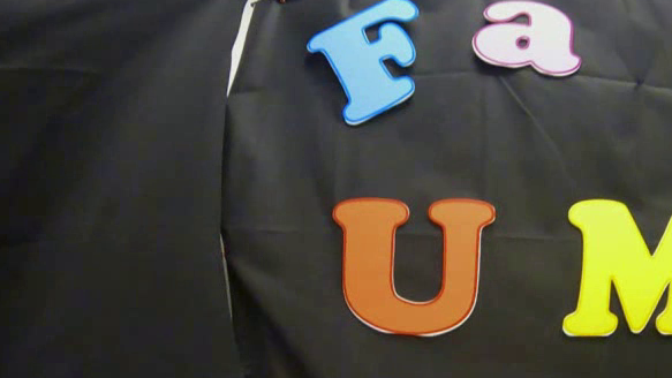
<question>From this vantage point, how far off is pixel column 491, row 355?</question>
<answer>approx. 559 millimetres</answer>
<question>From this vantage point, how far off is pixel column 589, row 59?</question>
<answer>approx. 584 millimetres</answer>
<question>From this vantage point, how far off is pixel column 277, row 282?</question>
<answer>approx. 762 millimetres</answer>
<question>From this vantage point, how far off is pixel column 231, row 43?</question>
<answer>approx. 870 millimetres</answer>
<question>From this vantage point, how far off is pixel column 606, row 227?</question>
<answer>approx. 522 millimetres</answer>
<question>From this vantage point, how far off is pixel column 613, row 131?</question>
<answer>approx. 544 millimetres</answer>
